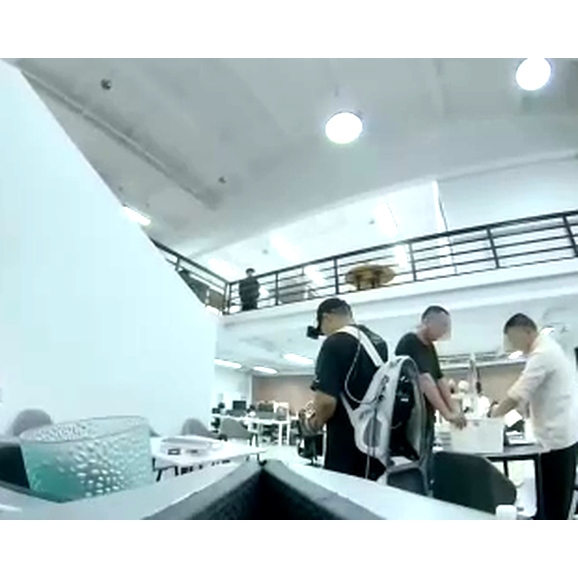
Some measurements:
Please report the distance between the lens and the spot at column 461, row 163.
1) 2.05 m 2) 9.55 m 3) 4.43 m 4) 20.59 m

3) 4.43 m

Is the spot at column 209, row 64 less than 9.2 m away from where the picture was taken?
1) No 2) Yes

2) Yes

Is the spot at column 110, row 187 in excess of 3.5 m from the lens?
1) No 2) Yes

2) Yes

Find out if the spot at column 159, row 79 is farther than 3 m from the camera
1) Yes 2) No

1) Yes

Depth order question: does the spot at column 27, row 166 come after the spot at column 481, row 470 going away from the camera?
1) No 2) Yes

2) Yes

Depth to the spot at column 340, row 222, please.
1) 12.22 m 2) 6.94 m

2) 6.94 m

